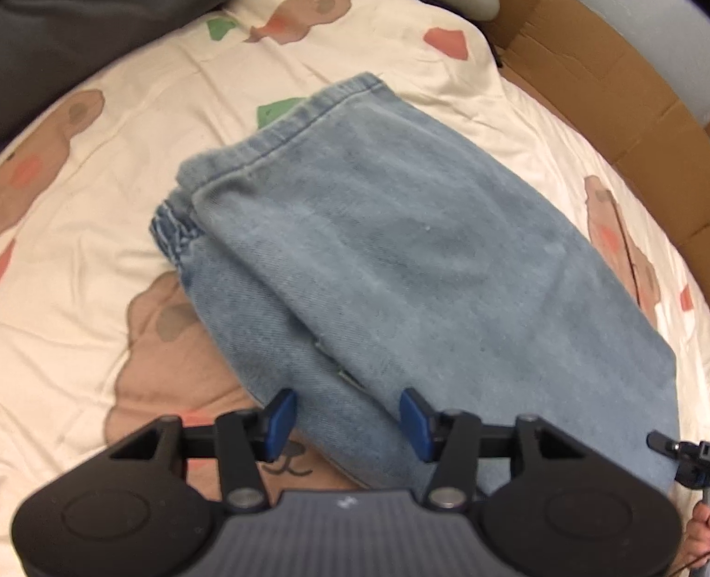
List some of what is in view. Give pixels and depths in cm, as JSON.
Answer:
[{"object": "patterned bedsheet", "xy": [72, 290], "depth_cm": 16.9}, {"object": "folded jeans", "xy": [397, 267], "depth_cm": 19.1}]

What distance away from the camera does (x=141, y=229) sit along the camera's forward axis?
19.9cm

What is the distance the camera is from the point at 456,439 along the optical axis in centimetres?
8.1

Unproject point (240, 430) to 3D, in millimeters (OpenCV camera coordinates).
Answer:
(-33, 41, 88)

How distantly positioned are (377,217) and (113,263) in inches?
6.86

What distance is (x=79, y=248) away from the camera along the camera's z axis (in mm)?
180

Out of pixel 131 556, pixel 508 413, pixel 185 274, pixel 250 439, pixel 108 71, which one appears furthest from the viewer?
pixel 108 71

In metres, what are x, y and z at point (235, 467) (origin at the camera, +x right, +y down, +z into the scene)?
(-0.028, 0.042, 0.068)

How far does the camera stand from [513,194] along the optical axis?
0.795ft

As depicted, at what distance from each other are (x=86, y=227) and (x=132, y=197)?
0.042 meters

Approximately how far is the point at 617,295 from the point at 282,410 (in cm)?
32.5

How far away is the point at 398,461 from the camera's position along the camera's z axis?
0.511 ft

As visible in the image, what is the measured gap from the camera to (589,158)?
0.407 m

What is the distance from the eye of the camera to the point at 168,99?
25.0cm

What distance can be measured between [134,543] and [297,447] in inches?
5.76

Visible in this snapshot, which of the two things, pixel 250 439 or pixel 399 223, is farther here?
pixel 399 223

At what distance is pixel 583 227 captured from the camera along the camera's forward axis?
12.90 inches
